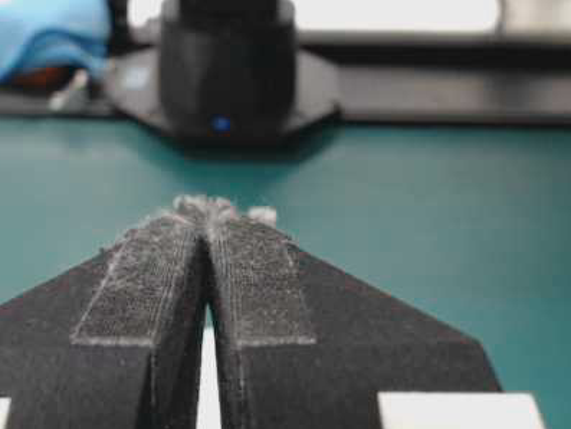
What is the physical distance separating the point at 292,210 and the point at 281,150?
0.092 metres

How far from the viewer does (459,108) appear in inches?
33.93

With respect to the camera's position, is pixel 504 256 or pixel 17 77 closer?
pixel 504 256

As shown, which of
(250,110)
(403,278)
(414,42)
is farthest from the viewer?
(414,42)

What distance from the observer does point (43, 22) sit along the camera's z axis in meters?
0.833

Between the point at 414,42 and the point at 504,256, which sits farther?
the point at 414,42

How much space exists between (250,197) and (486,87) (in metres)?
0.310

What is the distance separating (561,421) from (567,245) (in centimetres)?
18.3

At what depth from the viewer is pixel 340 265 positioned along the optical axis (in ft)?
2.123

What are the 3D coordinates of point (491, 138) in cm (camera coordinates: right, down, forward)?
(17.7, -6.5, 81.8)

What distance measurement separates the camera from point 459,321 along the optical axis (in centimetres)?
60.6

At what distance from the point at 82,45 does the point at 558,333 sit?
0.497 metres

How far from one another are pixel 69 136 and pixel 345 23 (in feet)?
1.269

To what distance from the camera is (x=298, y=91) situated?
83.2cm

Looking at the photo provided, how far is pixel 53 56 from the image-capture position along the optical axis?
2.745 feet

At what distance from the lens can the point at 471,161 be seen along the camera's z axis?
30.76 inches

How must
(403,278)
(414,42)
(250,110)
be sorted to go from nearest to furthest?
1. (403,278)
2. (250,110)
3. (414,42)

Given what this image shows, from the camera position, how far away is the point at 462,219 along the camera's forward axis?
0.708 m

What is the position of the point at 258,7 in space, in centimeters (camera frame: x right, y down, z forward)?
(-2.2, -16.6, 75.0)

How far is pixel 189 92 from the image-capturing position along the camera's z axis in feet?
2.548

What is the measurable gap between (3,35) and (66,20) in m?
0.059

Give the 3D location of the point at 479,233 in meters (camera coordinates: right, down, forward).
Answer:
(0.141, 0.014, 0.692)

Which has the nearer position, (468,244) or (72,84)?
(468,244)
